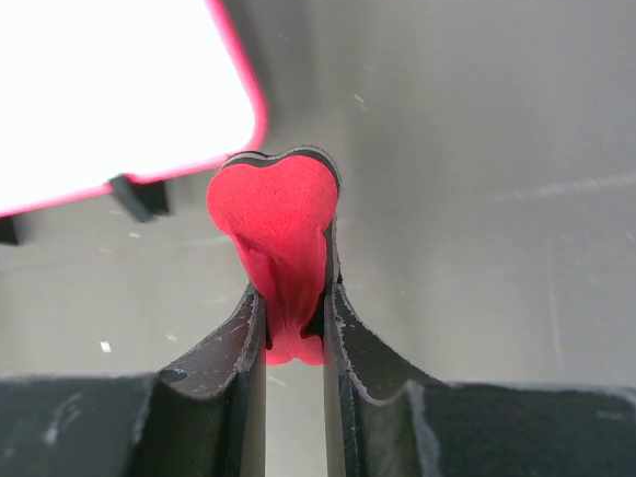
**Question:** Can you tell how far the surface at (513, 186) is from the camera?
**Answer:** 196mm.

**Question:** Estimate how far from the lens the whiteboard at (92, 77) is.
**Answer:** 205mm.

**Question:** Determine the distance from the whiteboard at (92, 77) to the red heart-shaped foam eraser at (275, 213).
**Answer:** 152mm.

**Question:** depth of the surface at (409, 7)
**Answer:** 198mm.

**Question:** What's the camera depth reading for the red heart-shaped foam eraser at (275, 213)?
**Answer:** 115mm.

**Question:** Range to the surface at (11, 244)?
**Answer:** 301mm.

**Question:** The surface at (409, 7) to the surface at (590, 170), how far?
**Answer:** 109mm.

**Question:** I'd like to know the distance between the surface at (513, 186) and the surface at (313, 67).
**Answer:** 114mm.

